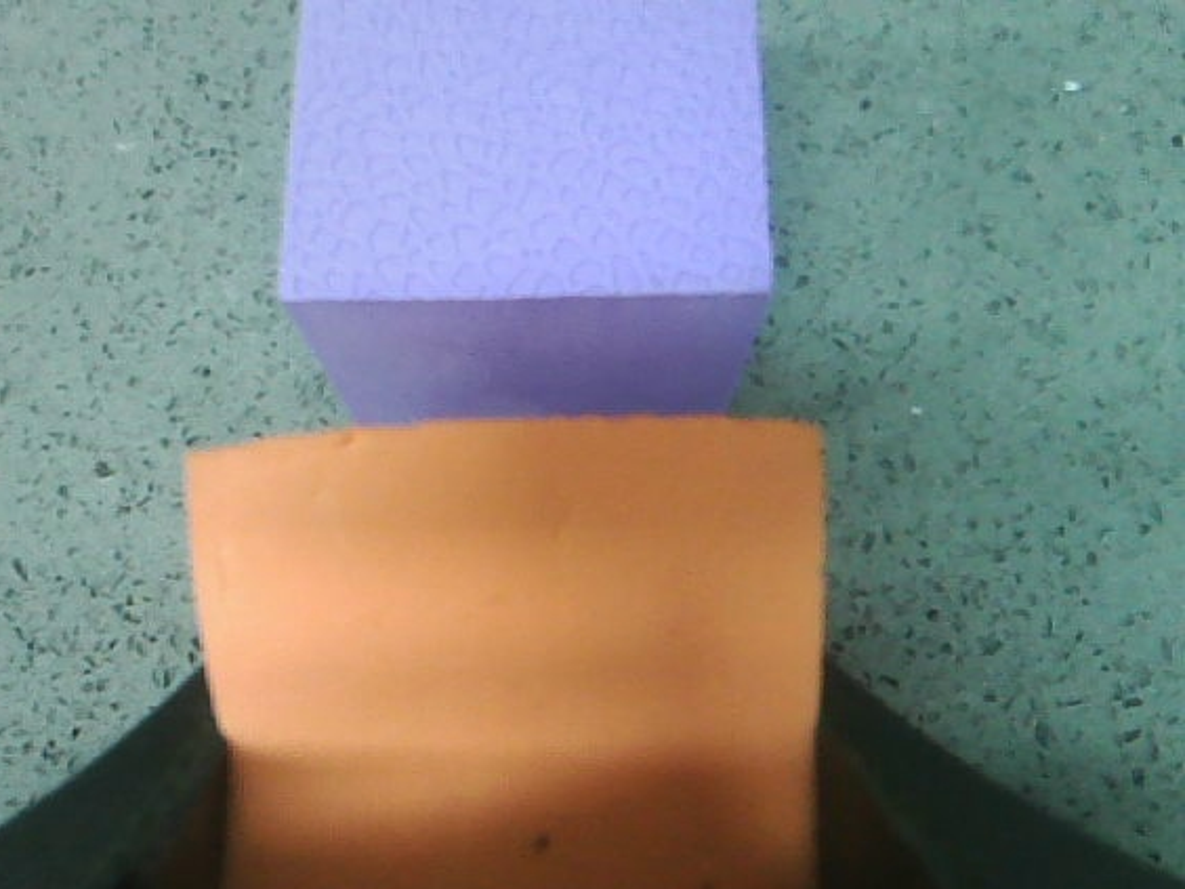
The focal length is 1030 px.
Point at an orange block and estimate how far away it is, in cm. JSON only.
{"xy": [515, 650], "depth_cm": 9.2}
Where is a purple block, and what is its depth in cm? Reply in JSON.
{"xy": [528, 200], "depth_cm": 12.6}
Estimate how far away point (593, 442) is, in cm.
9.5
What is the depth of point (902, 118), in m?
0.193
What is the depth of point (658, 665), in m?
0.093
